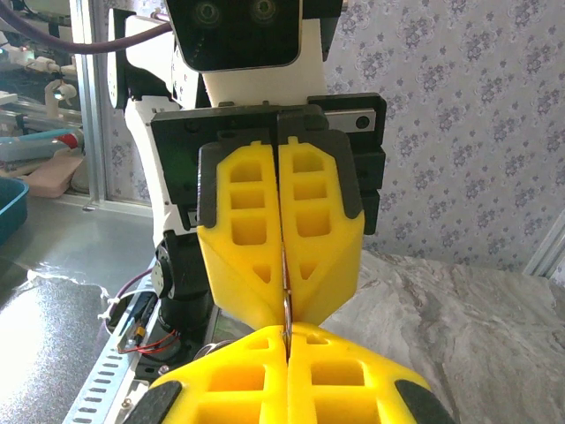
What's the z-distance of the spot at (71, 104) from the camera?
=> About 102.0 cm
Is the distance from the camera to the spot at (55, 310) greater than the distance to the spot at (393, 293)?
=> No
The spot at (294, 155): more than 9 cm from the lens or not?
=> Yes
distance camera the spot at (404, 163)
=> About 70.8 cm
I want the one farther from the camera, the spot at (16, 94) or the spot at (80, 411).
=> The spot at (16, 94)
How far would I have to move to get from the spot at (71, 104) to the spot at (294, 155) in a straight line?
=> About 114.3 cm
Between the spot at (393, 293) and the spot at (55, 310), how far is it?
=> About 53.6 cm
